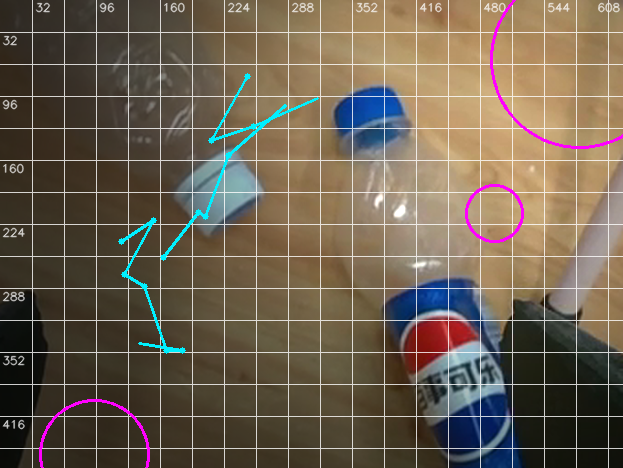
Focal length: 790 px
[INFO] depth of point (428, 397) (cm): 28.9
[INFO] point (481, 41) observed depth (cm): 40.6
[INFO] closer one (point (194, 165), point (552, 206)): point (194, 165)
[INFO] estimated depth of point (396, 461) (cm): 32.9
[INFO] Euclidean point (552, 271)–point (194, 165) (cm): 17.8
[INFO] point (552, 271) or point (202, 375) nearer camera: point (202, 375)
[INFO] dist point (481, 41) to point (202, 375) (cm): 22.0
